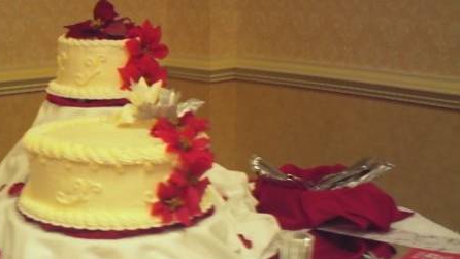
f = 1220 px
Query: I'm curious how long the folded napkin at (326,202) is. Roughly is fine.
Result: 0.3 m
